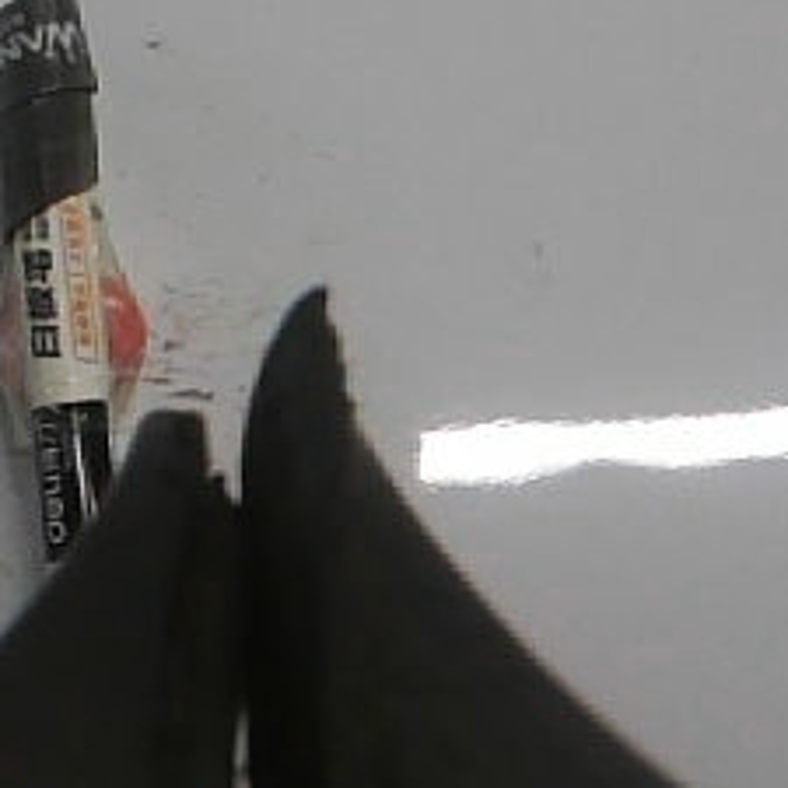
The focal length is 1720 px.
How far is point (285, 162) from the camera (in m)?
0.35
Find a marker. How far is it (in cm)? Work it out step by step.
Position in the image: (68, 320)
Edges: (2, 276), (121, 272)
Apparent size = sqrt((121 - 2)**2 + (276 - 272)**2) = 119 px
Real size ~ 2.3 cm
Distance = focal length * real size / apparent size = 1720 * 2.3 / 119 = 33.2 cm
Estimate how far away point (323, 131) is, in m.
0.36
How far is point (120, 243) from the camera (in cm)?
35.2
